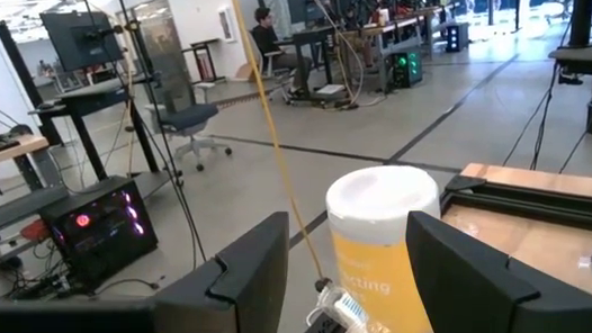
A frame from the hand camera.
depth of the yellow container at (383,249)
=> The yellow container at (383,249) sits about 31 cm away.
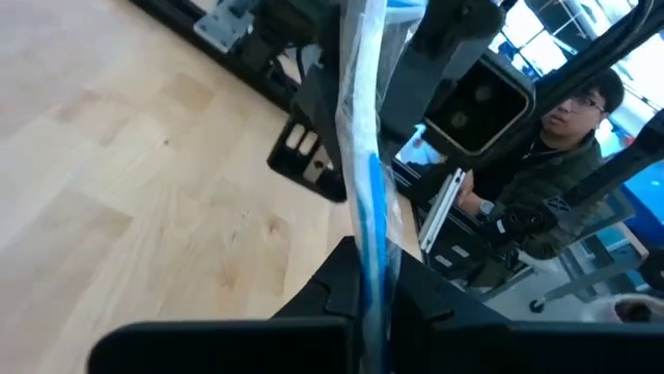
depth of pixel (306,279)
=> Pixel (306,279) sits about 33 cm away.
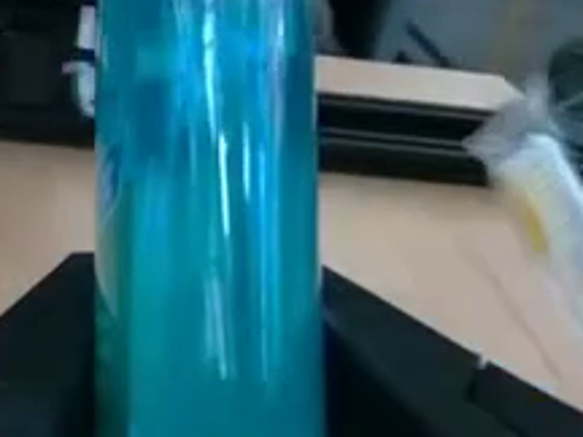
depth of the small blue bottle at (209,160)
=> The small blue bottle at (209,160) sits about 8 cm away.
